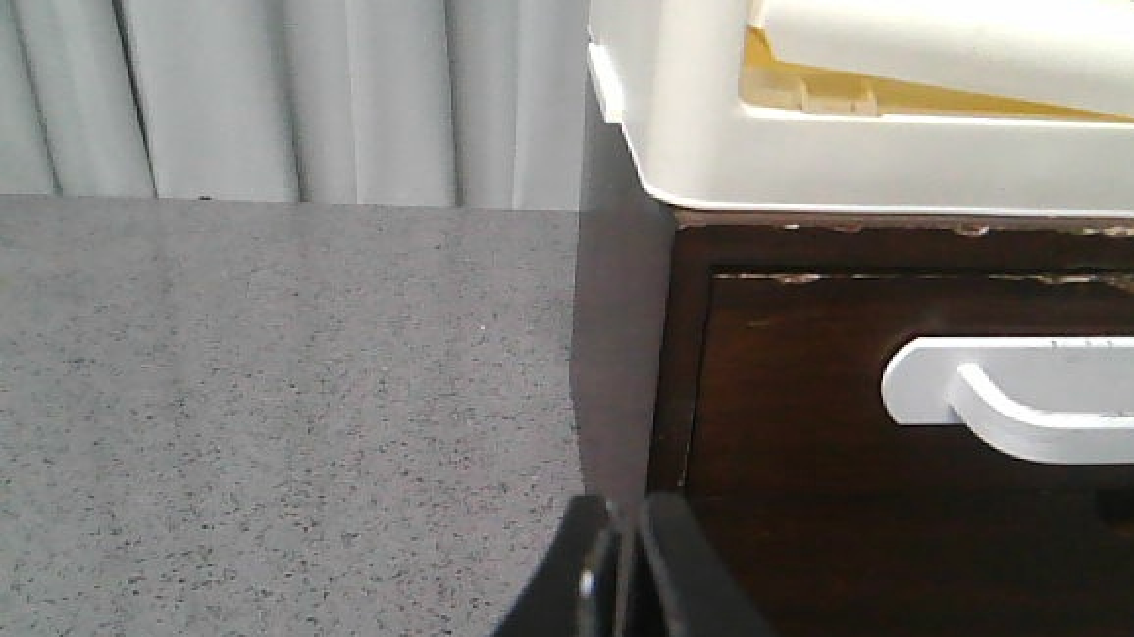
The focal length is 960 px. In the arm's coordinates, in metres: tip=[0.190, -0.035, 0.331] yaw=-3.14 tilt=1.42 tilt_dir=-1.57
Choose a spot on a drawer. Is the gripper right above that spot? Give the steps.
Drawer: at (803, 389)
Where the gripper would land: below the image
Gap right in the image ~ 0.058 m
Gap up in the image ~ 0.153 m
Image right, in the arm's axes = (cos(yaw), sin(yaw)) = (cos(-3.14), sin(-3.14)) = (-1.000, -0.002)
Image up, in the arm's axes = (-sin(yaw), cos(yaw)) = (0.002, -1.000)
Move = gap right * image right + gap up * image up = 0.058 * (-1.000, -0.002) + 0.153 * (0.002, -1.000) = (-0.058, -0.153) m
Goal = tip + move = (0.190, -0.035) + (-0.058, -0.153) = (0.132, -0.188) m
Length of the move = sqrt((-0.058)**2 + (-0.153)**2) = 0.164 m
Lined up (within 0.02 m)? 0.164 >= 0.02, so no
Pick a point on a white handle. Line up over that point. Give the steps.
White handle: at (1068, 400)
Where the gripper would land: below the image
Gap right in the image ~ 0.138 m
Gap up in the image ~ 0.154 m
Image right, in the arm's axes = (cos(yaw), sin(yaw)) = (cos(-3.14), sin(-3.14)) = (-1.000, -0.002)
Image up, in the arm's axes = (-sin(yaw), cos(yaw)) = (0.002, -1.000)
Move = gap right * image right + gap up * image up = 0.138 * (-1.000, -0.002) + 0.154 * (0.002, -1.000) = (-0.138, -0.154) m
Goal = tip + move = (0.190, -0.035) + (-0.138, -0.154) = (0.052, -0.189) m
Length of the move = sqrt((-0.138)**2 + (-0.154)**2) = 0.207 m
Lined up already (within 0.02 m)? 0.207 >= 0.02, so no
